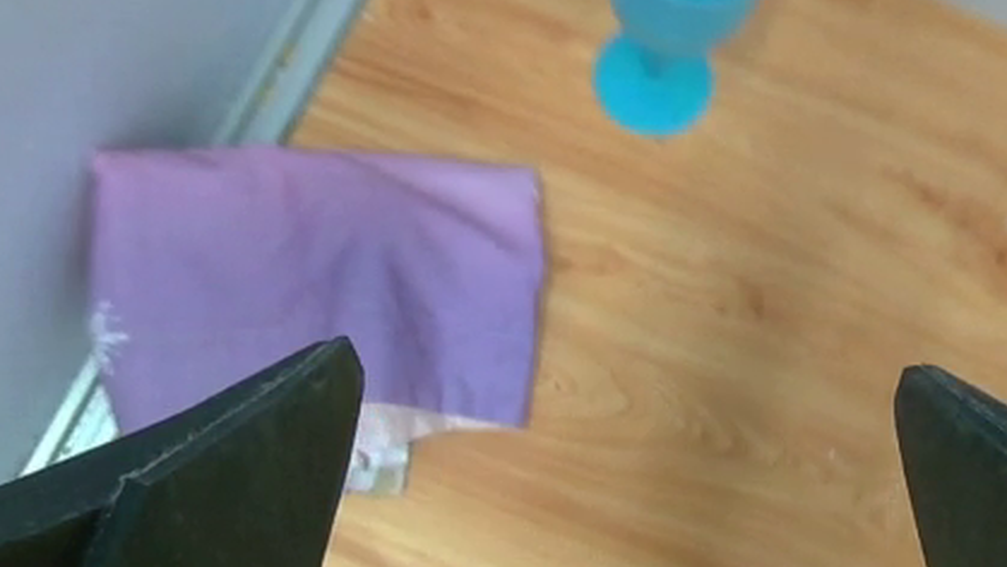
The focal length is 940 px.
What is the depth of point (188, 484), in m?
0.10
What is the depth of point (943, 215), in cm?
58.0
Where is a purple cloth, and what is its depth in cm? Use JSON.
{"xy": [239, 255], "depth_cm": 48.5}
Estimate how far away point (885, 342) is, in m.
0.55
